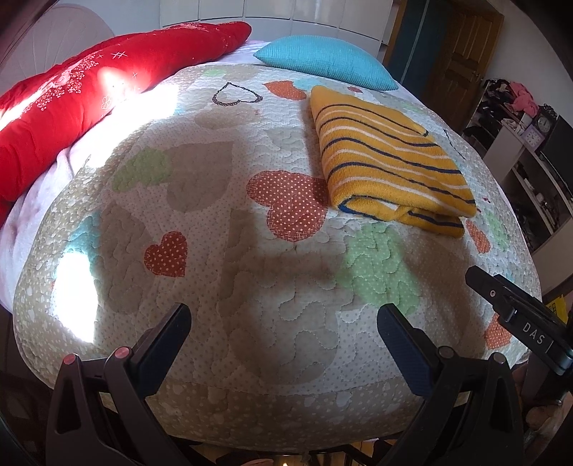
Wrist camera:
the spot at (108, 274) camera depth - 14 cm
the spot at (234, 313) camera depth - 15 cm
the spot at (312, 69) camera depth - 50 cm
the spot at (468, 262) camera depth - 21 cm
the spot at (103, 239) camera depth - 16 cm
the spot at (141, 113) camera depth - 32 cm
